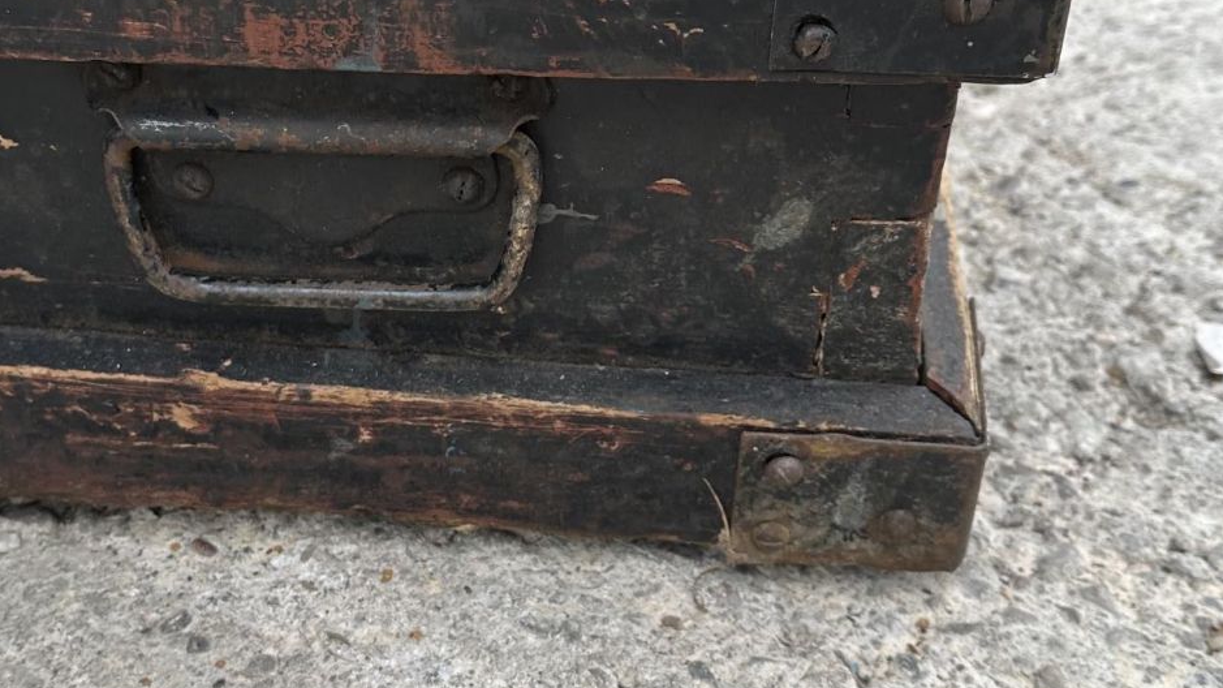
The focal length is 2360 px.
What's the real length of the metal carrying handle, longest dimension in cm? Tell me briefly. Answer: About 10.7 centimetres, I think.
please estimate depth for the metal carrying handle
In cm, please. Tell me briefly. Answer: Depth: 58.8 centimetres.
